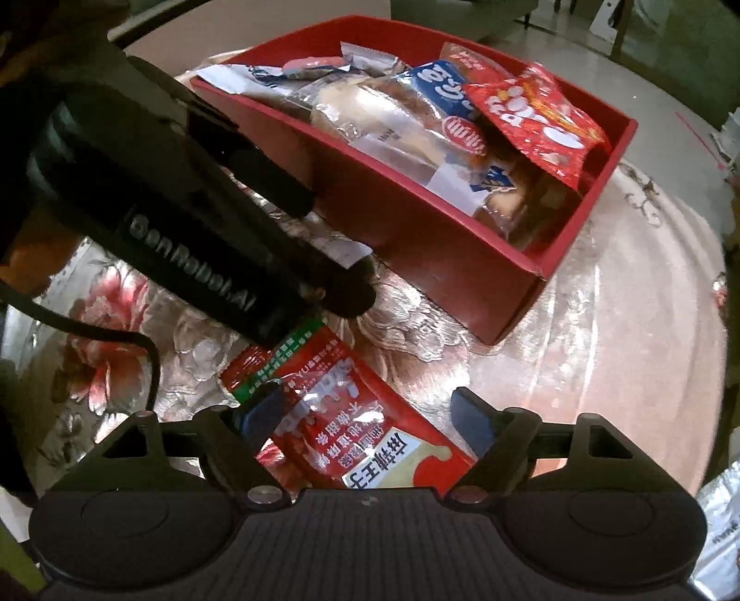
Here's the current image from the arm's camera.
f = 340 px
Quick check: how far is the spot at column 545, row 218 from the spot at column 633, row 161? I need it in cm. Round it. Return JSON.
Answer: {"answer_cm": 77}
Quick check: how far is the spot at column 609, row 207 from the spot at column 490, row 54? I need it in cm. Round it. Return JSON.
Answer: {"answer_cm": 15}
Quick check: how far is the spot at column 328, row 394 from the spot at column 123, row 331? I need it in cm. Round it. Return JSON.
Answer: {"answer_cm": 15}
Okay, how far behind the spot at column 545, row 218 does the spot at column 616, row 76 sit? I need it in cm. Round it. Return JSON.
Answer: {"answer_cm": 67}
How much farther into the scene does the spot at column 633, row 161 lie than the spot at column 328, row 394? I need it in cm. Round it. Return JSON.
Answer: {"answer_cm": 46}
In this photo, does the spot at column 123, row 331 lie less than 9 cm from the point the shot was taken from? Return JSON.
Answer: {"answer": false}
